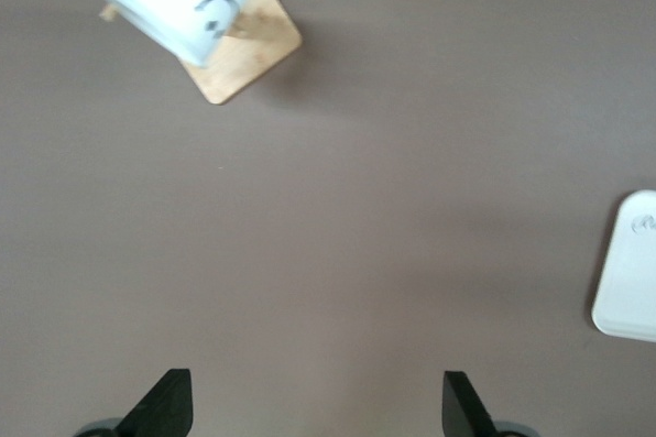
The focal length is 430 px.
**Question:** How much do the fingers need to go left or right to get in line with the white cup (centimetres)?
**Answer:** 11 centimeters to the left

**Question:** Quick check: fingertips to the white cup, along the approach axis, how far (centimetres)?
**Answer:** ~19 centimeters

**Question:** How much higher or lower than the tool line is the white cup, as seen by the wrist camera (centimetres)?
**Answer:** 22 centimeters up

